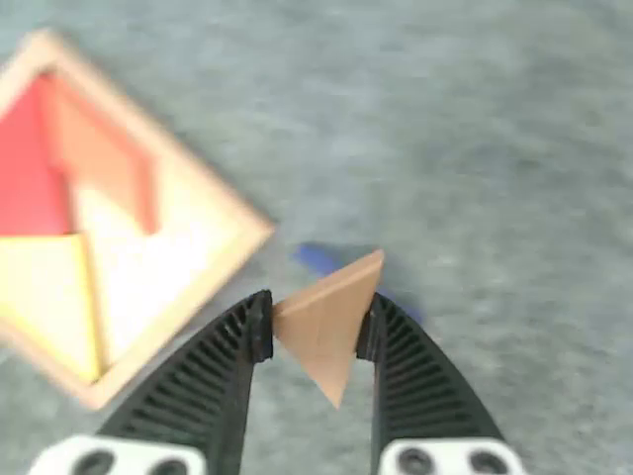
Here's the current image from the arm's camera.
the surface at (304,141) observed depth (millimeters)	203
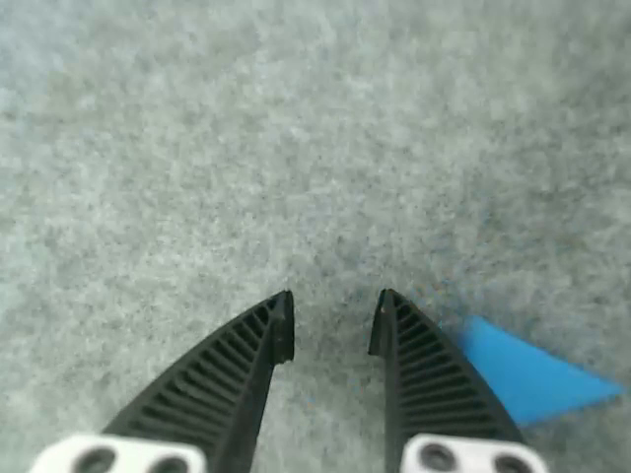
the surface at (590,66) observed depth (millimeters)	122
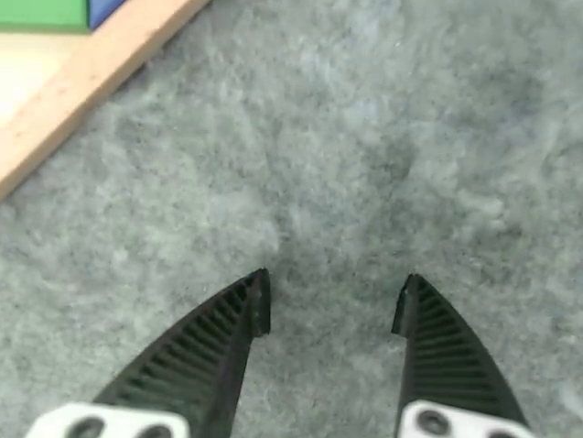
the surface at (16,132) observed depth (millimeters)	104
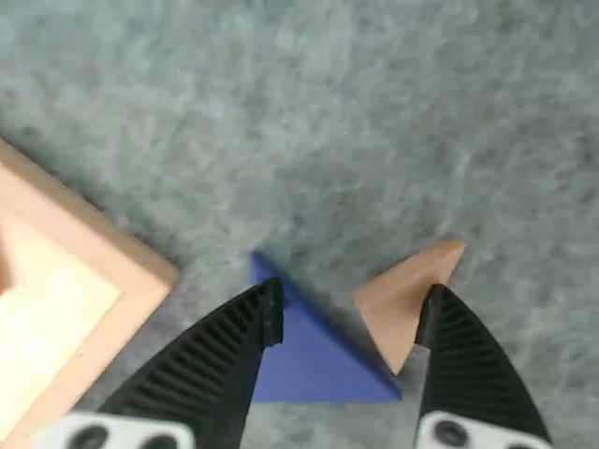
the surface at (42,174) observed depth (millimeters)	116
